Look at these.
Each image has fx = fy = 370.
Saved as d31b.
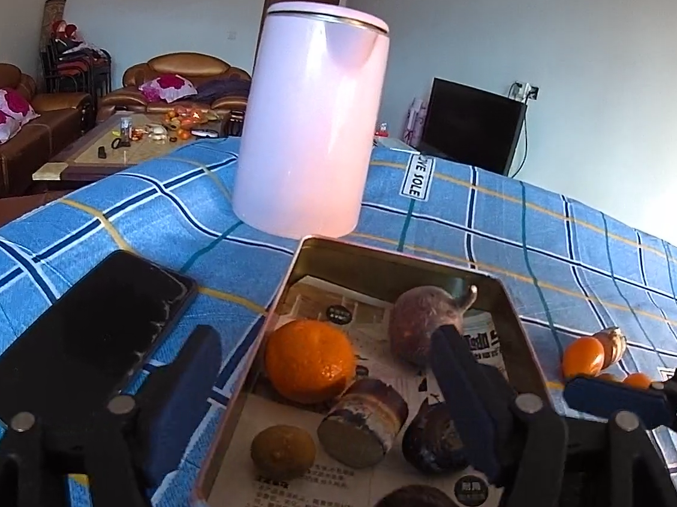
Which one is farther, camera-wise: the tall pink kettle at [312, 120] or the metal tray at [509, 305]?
the tall pink kettle
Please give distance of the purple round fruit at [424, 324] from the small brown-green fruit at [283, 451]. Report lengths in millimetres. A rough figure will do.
about 107 millimetres
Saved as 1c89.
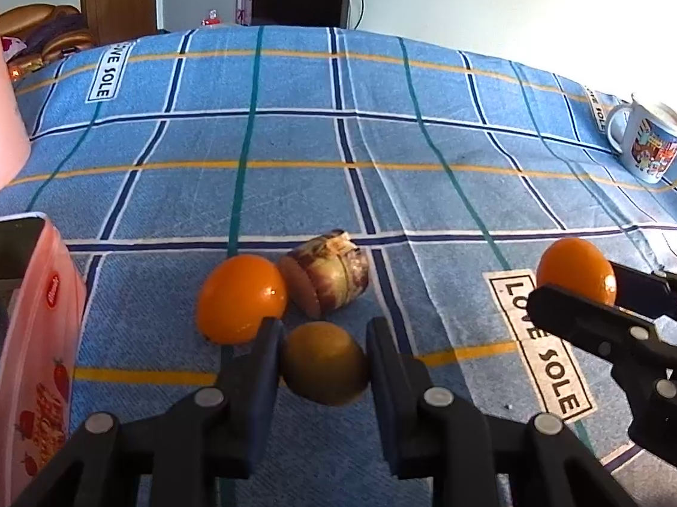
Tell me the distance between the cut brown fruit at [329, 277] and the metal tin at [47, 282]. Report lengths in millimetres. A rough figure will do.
about 119 millimetres
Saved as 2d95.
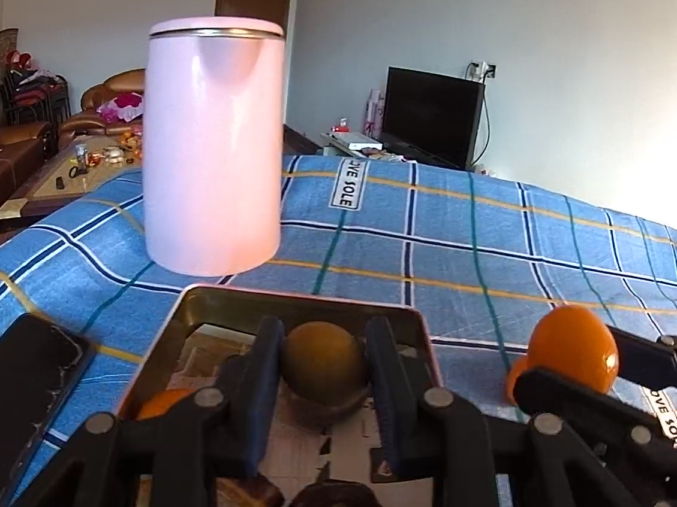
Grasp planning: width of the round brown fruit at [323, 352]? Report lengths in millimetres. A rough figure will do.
about 24 millimetres
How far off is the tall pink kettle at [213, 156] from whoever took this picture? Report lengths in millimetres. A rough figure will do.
about 272 millimetres
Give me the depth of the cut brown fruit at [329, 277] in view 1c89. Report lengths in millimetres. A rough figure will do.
about 149 millimetres
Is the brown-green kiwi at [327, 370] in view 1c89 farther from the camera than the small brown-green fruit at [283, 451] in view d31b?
no
